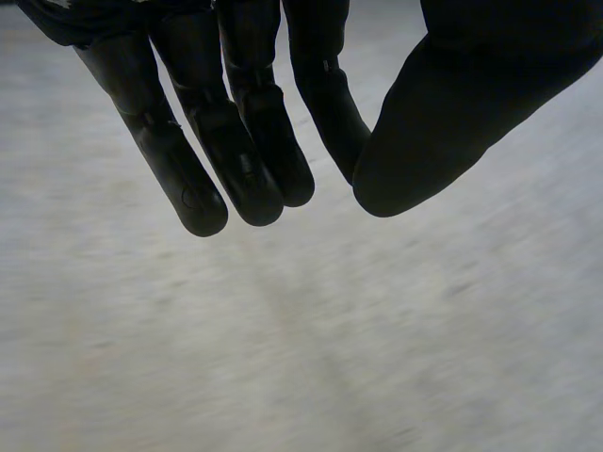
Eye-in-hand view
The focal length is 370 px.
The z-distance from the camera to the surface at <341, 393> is 561 mm.
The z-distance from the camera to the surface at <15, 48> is 883 mm.
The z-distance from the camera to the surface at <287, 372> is 567 mm.
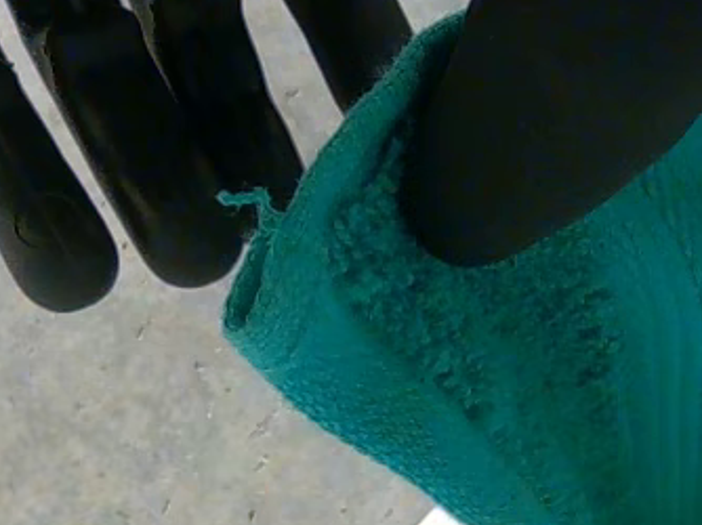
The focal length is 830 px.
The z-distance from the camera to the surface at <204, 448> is 623 mm.
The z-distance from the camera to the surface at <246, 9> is 683 mm.
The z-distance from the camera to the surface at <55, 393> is 604 mm.
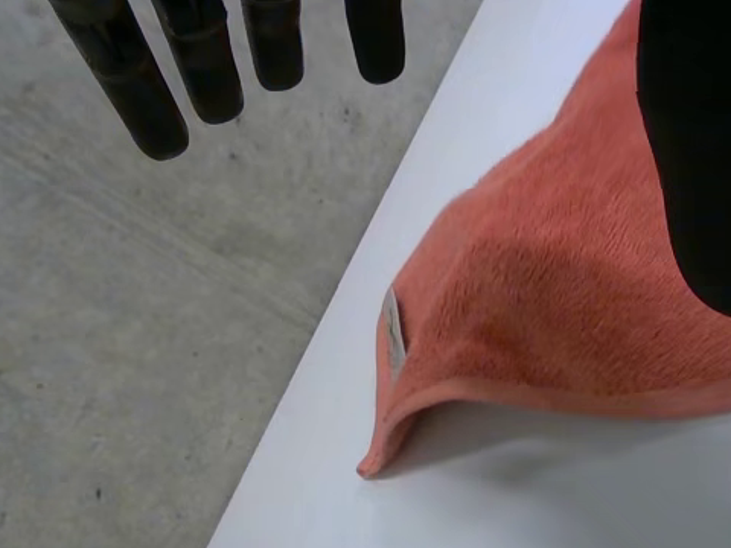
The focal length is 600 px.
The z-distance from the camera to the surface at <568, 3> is 471 mm.
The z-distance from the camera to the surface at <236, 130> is 576 mm.
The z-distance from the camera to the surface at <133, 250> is 520 mm.
